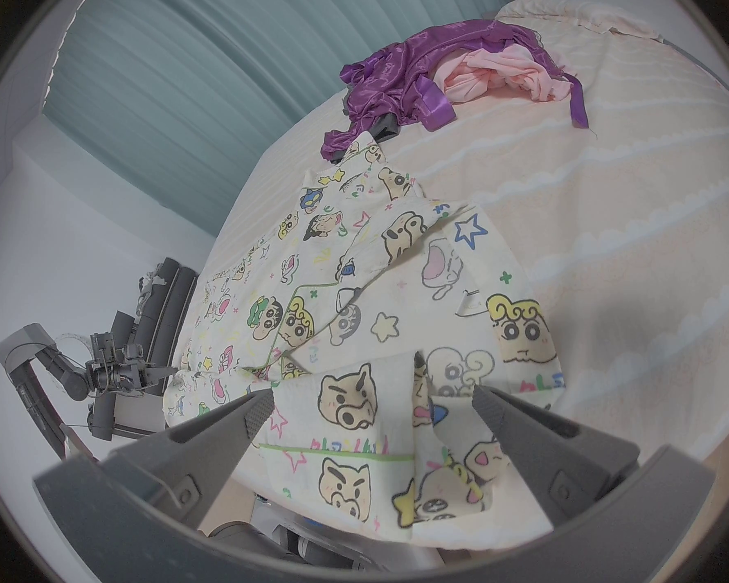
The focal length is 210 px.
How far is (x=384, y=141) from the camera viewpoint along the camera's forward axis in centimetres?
29.6

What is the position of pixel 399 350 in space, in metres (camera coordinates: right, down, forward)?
(0.024, 0.040, 0.140)

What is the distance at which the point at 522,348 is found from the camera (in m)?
0.098

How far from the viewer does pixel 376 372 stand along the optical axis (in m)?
0.127

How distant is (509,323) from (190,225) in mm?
2674

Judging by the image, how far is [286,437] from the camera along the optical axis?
0.144m

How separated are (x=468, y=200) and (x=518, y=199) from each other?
1.68 inches

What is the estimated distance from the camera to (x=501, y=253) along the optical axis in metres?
0.122

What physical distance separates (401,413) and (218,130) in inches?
77.27

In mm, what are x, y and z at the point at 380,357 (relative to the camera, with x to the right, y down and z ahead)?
(11, 47, 147)

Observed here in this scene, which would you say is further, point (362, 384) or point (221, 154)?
point (221, 154)

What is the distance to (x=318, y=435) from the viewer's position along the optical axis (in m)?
0.130

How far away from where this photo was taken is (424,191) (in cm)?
19.8

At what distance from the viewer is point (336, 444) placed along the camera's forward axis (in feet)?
0.401

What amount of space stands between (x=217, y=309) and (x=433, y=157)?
0.448 m

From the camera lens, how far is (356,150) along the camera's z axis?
0.937 feet

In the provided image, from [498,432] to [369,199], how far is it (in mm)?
228

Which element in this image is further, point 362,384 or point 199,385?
point 199,385

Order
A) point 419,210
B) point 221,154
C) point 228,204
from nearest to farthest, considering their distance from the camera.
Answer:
point 419,210 → point 221,154 → point 228,204

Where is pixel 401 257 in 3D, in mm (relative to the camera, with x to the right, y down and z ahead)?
(31, -29, 175)

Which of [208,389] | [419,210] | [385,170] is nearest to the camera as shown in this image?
[419,210]

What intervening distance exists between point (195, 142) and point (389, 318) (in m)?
2.048

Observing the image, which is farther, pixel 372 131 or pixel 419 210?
pixel 372 131
